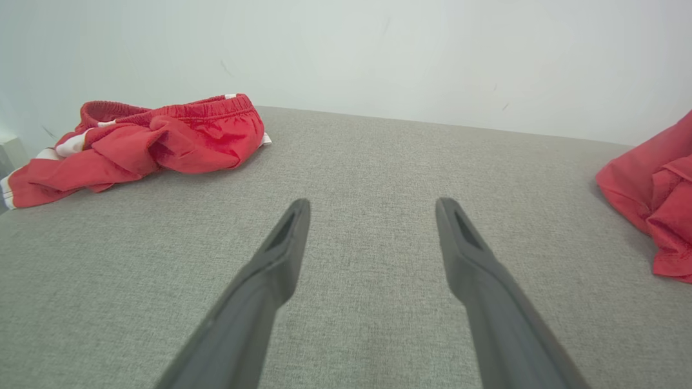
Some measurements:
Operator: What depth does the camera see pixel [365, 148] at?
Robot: ~15.0 inches
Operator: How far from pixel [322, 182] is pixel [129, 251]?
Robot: ~6.5 inches
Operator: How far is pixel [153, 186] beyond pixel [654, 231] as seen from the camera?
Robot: ~3.0 inches
